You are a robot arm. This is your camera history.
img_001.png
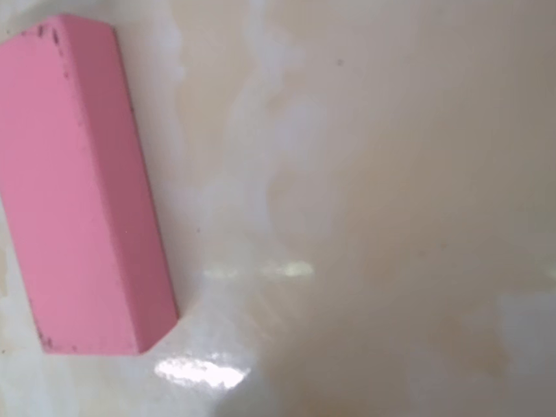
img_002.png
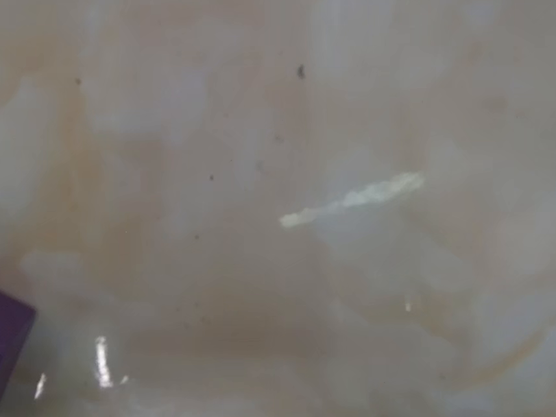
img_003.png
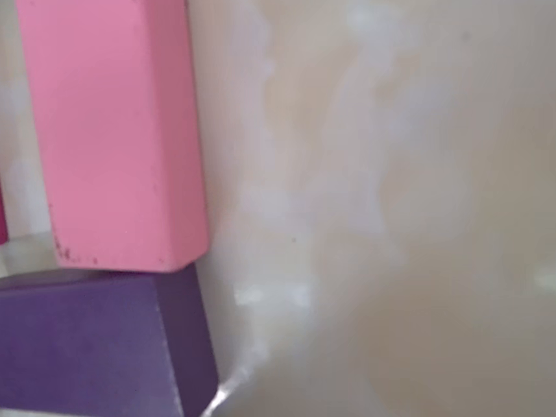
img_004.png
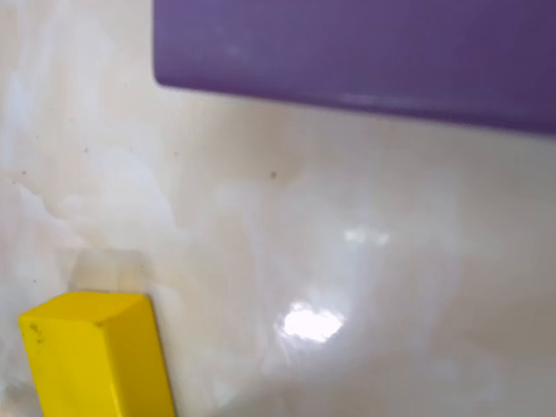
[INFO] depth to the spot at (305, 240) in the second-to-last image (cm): 8.1
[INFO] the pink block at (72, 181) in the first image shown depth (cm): 7.6
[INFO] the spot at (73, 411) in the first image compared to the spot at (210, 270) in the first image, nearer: spot at (210, 270) in the first image
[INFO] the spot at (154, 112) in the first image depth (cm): 8.6
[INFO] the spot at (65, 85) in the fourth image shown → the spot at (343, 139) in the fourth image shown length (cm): 6.1
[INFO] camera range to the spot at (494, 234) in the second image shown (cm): 9.1
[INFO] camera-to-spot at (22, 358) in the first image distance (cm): 11.3
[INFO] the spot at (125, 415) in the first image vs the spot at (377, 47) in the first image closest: spot at (377, 47) in the first image
